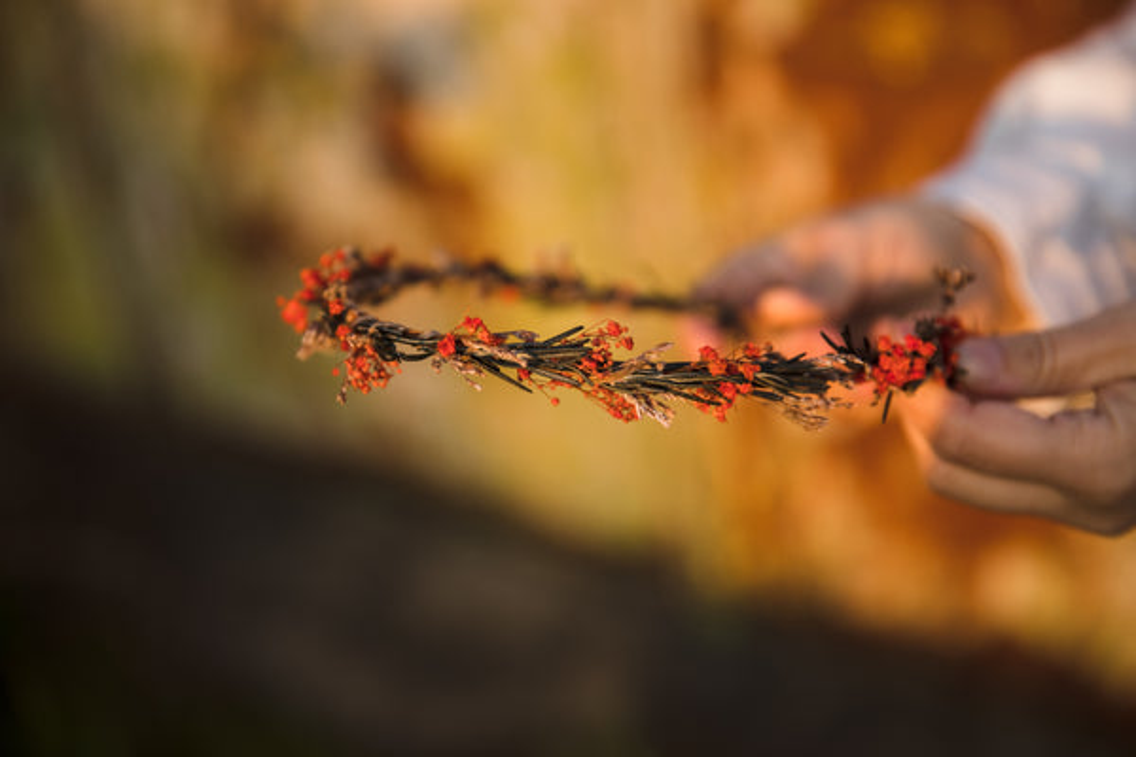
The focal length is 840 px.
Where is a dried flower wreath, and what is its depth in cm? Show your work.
Position in the image: (595, 345)
Edges: (283, 311), (947, 379)
Span in pixels = √((947 − 283)² + (379 − 311)²) = 667 px
Real span ≈ 18.0 cm
Distance = focal length × real span / span in pixels = 840 × 18.0 / 667 = 22.7 cm
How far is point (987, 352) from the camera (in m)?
0.263
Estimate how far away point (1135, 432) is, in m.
0.262
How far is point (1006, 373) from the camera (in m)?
0.266
